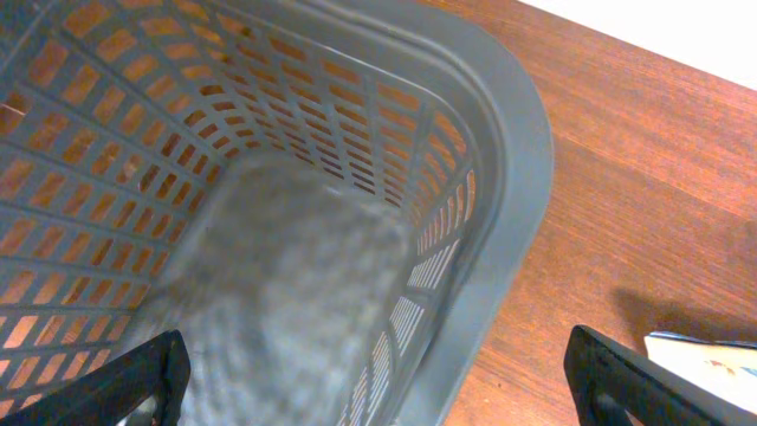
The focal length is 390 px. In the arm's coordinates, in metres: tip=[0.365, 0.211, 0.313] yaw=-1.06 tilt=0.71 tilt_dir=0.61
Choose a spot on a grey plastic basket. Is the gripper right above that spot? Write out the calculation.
Grey plastic basket: at (159, 88)
Spot straight below the gripper: (405, 320)
Gap right in the picture ≈ -0.187 m
Gap up in the picture ≈ 0.178 m
Picture right, in the arm's axes = (cos(yaw), sin(yaw)) = (cos(-1.06), sin(-1.06)) = (0.489, -0.872)
Picture up, in the arm's axes = (-sin(yaw), cos(yaw)) = (0.872, 0.489)
Move = gap right × picture right + gap up × picture up = -0.187 × (0.489, -0.872) + 0.178 × (0.872, 0.489) = (0.064, 0.250) m
Goal = tip + move = (0.365, 0.211) + (0.064, 0.250) = (0.429, 0.461) m
Distance to move = √(0.064² + 0.250²) = 0.258 m
Lined up (within 0.02 m)? 0.258 ≥ 0.02, so no
